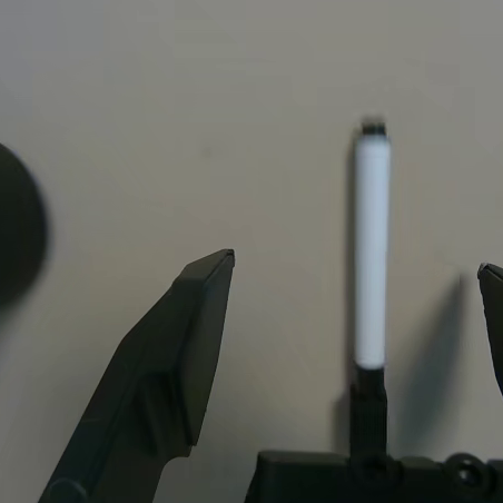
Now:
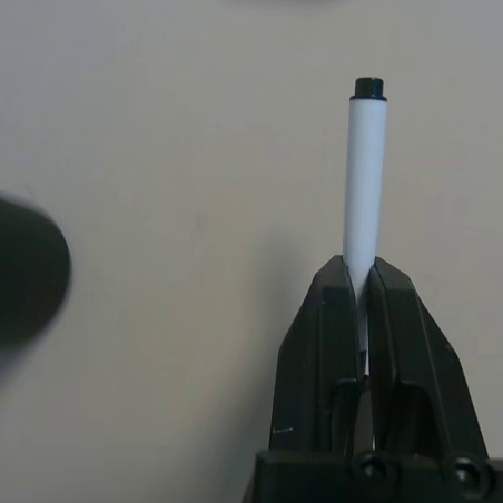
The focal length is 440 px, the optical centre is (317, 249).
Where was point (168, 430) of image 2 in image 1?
hidden
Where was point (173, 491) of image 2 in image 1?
[193, 464]
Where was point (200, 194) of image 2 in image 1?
[192, 121]
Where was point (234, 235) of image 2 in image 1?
[241, 175]
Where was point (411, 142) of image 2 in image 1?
[476, 41]
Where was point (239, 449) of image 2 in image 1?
[264, 422]
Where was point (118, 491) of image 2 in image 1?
hidden
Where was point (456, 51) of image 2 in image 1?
out of view
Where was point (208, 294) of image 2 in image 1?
[214, 251]
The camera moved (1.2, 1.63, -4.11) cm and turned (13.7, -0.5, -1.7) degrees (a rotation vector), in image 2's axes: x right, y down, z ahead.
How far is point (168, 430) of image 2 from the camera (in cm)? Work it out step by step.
Match in image 1: hidden, so can't triangulate
Depth: about 18.7 cm
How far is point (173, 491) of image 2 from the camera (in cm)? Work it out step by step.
Match in image 1: (193, 464)
Lens distortion: small
With the camera's turn undone = (193, 464) rotated by (-13.7, 0.5, 1.7) degrees = (168, 609)
Shift in y = 609 - 491 = 118 px
Pixels from centre = 609 - 249 = 360 px
Depth = (focal length * move down - pixels from centre * move ahead) / shift = (440 * 1.63 - 360 * (-4.11)) / 118 = (717.2 - (-1479.6)) / 118 = 2196.8 / 118 = 18.6 cm
